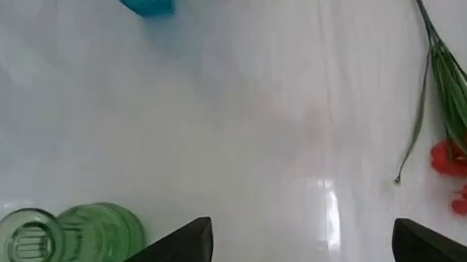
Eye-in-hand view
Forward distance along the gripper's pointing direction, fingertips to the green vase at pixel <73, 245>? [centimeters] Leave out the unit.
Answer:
10.6
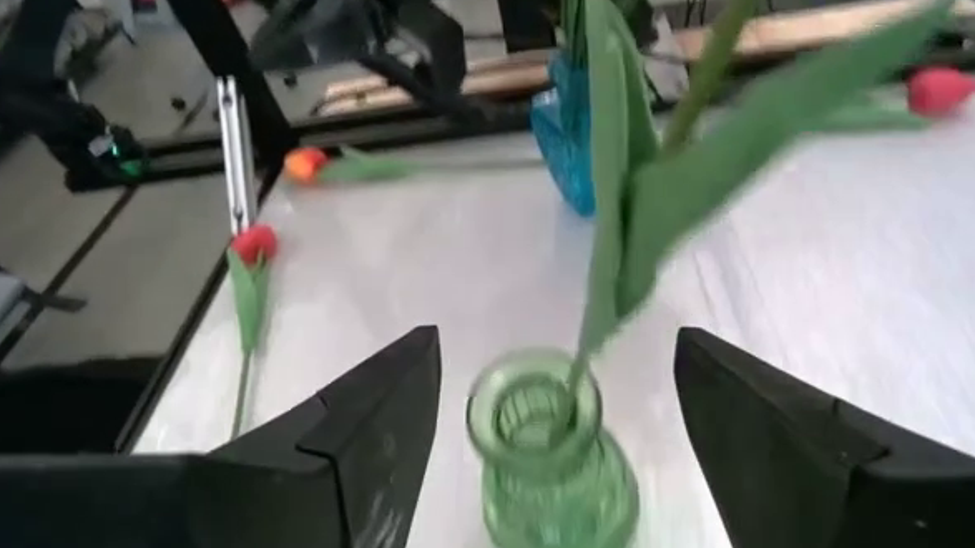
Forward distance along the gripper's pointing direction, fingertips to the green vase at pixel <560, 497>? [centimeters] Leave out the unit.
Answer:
7.6
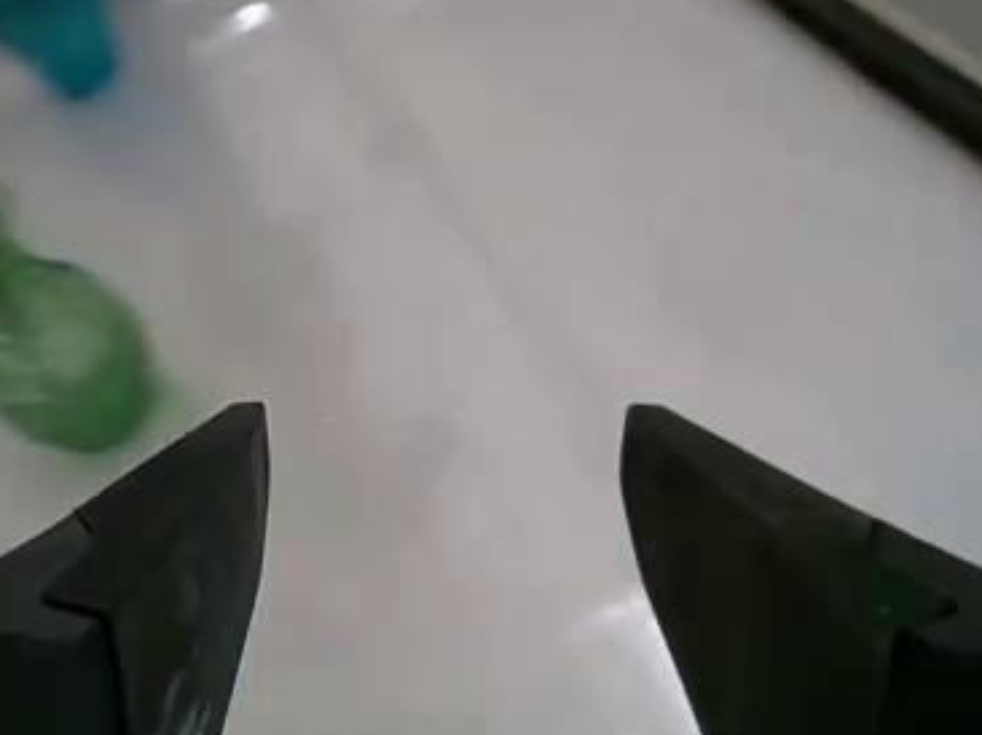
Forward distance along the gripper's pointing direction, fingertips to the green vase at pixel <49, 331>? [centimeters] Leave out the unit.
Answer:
24.2
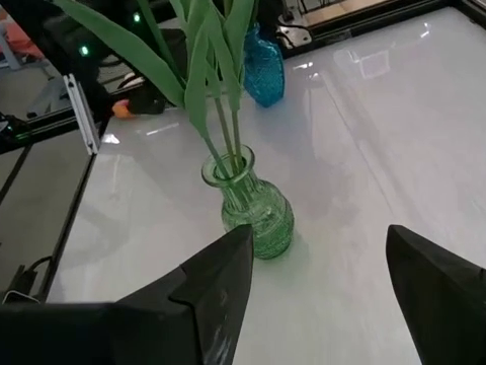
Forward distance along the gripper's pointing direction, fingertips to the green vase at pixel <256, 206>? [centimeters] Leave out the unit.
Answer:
20.0
